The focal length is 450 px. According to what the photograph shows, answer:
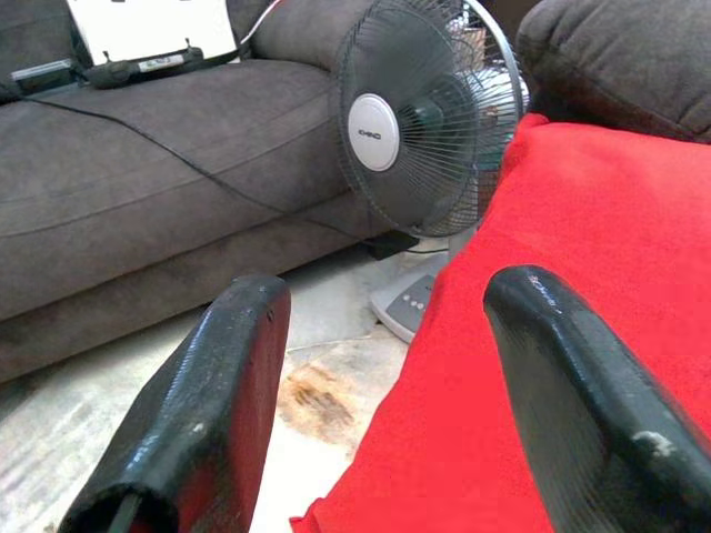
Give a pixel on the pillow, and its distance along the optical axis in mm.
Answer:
[628,61], 333 mm

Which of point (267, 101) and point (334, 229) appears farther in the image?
point (334, 229)

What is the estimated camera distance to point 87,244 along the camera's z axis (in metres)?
0.66

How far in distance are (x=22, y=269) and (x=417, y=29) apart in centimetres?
62.2

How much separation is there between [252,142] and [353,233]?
0.29m

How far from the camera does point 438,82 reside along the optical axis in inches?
20.51

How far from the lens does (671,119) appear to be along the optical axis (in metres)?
0.32

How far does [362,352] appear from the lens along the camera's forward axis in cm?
80.3

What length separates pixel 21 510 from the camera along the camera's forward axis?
2.047 feet

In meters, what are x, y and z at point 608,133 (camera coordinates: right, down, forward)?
(0.193, -0.104, 0.345)

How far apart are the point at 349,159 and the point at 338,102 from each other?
82 mm

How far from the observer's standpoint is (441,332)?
0.40 meters

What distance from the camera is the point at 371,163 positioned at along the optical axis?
0.62 metres

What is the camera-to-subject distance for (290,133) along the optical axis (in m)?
0.74

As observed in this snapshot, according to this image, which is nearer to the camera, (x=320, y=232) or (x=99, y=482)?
(x=99, y=482)

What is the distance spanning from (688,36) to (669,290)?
0.593 feet

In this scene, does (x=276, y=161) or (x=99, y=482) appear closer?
(x=99, y=482)

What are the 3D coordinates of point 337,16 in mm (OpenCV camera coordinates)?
(-37, -431, 764)
